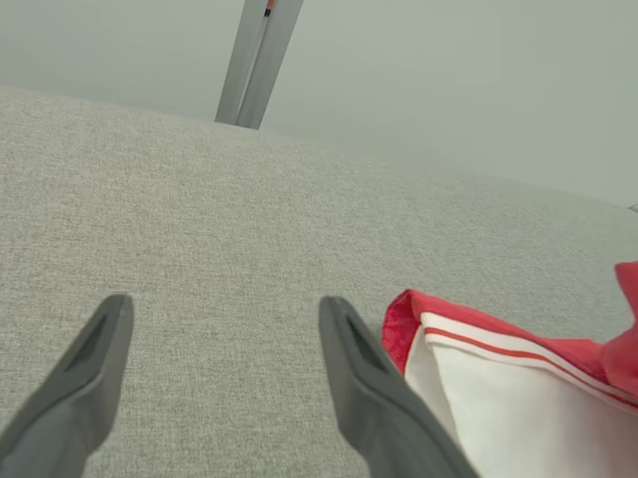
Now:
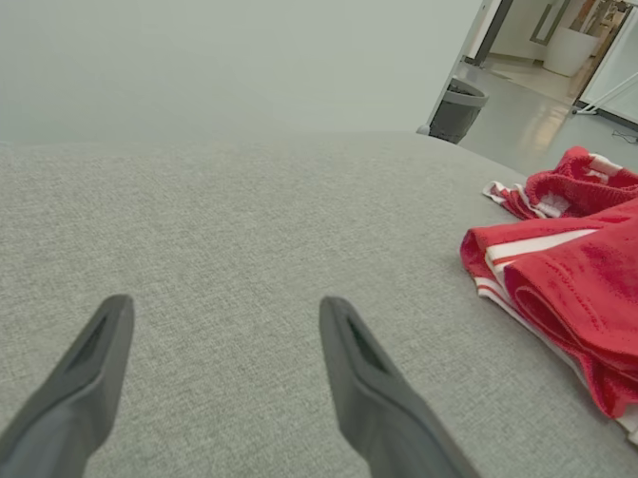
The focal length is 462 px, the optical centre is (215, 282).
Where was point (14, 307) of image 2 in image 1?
[344, 235]
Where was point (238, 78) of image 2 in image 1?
[465, 119]
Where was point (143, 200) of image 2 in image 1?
[408, 197]
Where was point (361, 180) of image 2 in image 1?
[569, 230]
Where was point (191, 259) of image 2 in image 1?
[442, 242]
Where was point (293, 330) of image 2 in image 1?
[505, 302]
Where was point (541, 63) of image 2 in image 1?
out of view
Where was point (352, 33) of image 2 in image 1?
[589, 101]
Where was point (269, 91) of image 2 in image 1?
[490, 137]
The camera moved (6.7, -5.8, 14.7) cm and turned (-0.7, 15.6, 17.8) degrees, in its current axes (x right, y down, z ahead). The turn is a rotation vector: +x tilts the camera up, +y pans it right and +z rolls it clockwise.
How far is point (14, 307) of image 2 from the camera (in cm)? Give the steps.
In image 1: (344, 235)
Lens distortion: small
Corrected for the turn = (344, 235) rotated by (0.7, -15.6, -17.8) degrees = (197, 214)
Disparity in x = 197 - 14 = 183 px
Pixels from centre = 197 - 215 = -18 px
Depth = (focal length * move right - pixels from centre * move ahead) / disparity = (462 * 6.7 - (-18) * 14.7) / 183 = (3095.4 - (-264.6)) / 183 = 3360 / 183 = 18.4 cm
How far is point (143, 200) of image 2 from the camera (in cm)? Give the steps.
In image 1: (408, 197)
Lens distortion: small
Corrected for the turn = (408, 197) rotated by (0.7, -15.6, -17.8) degrees = (241, 164)
Disparity in x = 241 - 143 = 98 px
Pixels from centre = 241 - 215 = 26 px
Depth = (focal length * move right - pixels from centre * move ahead) / disparity = (462 * 6.7 - 26 * 14.7) / 98 = (3095.4 - 382.2) / 98 = 2713.2 / 98 = 27.7 cm
